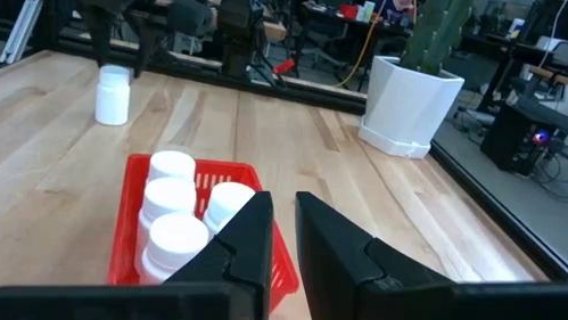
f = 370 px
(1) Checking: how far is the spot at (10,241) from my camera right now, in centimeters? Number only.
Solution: 27.2
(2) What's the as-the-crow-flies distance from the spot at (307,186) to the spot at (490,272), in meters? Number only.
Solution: 0.216
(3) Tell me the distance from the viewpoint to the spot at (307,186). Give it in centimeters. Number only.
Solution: 47.3
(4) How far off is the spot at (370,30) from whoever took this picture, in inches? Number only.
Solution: 138.6
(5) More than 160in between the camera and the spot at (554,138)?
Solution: no
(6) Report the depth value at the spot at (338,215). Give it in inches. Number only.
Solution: 3.5
